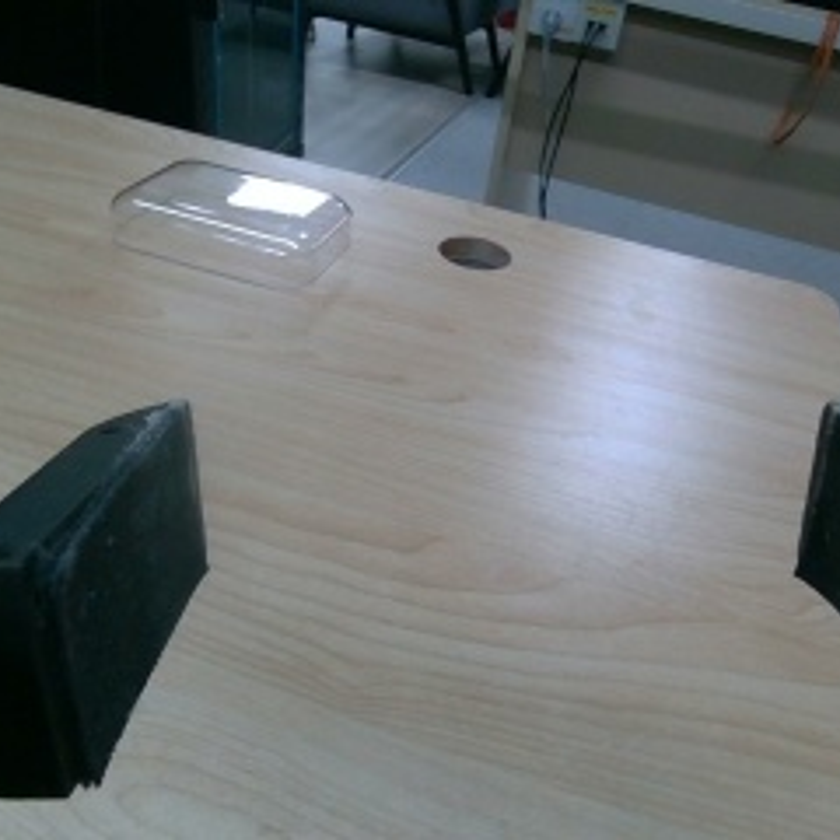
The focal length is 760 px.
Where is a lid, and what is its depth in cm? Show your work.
Location: (232, 218)
Opposite edges: (118, 196), (343, 249)
Apparent size = √((343 − 118)² + (249 − 196)²) = 231 px
True size ≈ 13.2 cm
Distance from the camera = focal length × true size / apparent size = 760 × 13.2 / 231 = 43.4 cm
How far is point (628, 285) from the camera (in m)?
0.498
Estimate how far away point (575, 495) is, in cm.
33.0
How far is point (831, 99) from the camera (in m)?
1.278
